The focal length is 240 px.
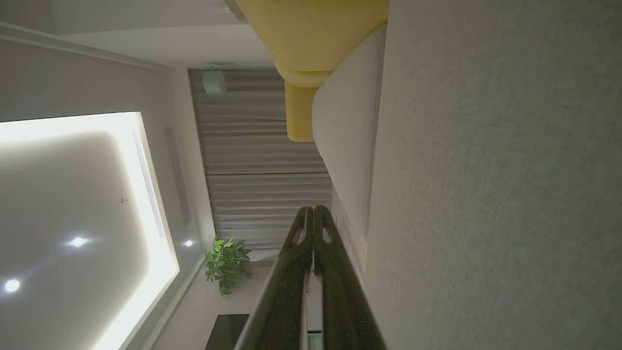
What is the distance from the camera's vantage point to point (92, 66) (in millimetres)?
2118

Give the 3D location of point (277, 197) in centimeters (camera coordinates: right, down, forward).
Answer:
(-57.5, 4.9, 408.9)

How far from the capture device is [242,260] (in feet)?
12.054

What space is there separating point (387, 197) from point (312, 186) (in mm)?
3719

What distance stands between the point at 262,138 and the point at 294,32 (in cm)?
319.6

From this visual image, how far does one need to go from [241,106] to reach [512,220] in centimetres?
385.4

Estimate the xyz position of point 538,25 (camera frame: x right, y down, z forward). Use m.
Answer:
(0.117, -0.088, 0.116)

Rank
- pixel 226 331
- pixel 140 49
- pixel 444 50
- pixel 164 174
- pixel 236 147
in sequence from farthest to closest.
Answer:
pixel 236 147
pixel 164 174
pixel 226 331
pixel 140 49
pixel 444 50

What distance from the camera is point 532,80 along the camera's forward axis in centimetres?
12.1

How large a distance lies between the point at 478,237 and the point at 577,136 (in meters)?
0.082

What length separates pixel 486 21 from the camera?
0.150m

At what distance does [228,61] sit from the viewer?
9.497 feet

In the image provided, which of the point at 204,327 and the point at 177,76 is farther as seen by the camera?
the point at 177,76

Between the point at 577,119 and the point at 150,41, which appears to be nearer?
the point at 577,119

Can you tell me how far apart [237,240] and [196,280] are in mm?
846

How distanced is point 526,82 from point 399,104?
17.1 cm

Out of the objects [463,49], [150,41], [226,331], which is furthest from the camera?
[226,331]

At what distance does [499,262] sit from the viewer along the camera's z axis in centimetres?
14.6

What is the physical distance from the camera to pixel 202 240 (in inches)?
167.52

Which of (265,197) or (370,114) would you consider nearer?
(370,114)

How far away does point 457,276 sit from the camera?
18.3 centimetres

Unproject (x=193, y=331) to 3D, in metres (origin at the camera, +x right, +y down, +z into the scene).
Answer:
(-1.418, 1.637, 2.833)

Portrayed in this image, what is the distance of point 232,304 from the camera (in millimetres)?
3228
